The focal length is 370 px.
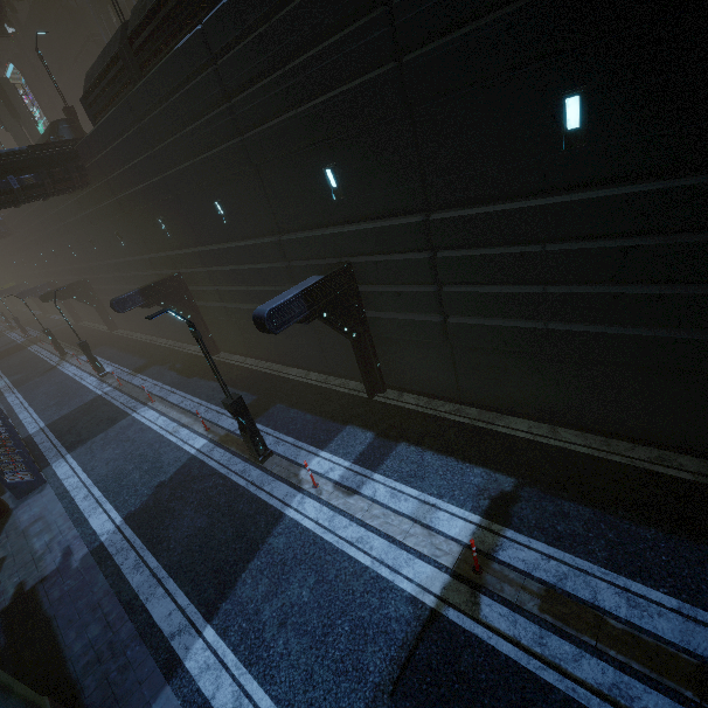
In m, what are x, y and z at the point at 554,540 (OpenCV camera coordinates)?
(4.07, 3.79, 7.53)

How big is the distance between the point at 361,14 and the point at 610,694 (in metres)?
13.0

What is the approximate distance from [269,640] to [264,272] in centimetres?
1179

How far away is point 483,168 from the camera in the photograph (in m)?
8.09

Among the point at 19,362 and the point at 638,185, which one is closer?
the point at 638,185

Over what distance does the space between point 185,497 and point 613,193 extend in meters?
13.4

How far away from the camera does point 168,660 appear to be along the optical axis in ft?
24.7

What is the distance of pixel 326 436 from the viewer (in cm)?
1242

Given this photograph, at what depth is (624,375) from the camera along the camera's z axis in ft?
27.8

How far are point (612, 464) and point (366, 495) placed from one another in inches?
234

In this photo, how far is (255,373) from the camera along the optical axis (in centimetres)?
1811

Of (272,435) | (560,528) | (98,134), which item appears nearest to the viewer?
(560,528)

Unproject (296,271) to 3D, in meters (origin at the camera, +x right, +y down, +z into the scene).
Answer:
(-2.10, -2.96, 13.57)

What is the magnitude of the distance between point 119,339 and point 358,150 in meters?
28.7

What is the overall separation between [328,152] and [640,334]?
8.73 metres

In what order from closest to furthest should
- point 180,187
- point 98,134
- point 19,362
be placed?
point 180,187 < point 98,134 < point 19,362

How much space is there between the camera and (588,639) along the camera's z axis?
19.7ft

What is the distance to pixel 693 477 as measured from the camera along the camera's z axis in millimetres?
7887

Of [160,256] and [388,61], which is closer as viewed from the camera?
[388,61]

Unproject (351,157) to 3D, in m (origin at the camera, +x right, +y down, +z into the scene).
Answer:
(-0.08, -5.19, 9.96)

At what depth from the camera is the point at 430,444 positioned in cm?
1080

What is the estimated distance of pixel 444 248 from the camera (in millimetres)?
9633

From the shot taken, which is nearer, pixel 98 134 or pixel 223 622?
pixel 223 622
